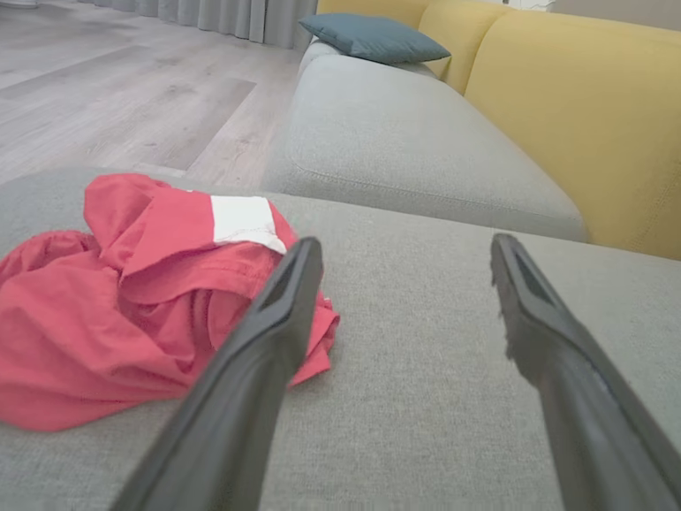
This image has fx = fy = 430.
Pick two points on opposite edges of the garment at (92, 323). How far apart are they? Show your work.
Real span ≈ 15.8 cm
Edges: (19, 425), (190, 190)
Span in pixels = √((190 − 19)² + (425 − 190)²) = 291 px
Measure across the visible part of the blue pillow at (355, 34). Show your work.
Real span ≈ 63.8 cm
Edges: (301, 24), (449, 53)
Span in pixels = √((449 − 301)² + (53 − 24)²) = 151 px
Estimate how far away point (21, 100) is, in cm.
137.4
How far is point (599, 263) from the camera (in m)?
0.498
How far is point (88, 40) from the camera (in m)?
2.240
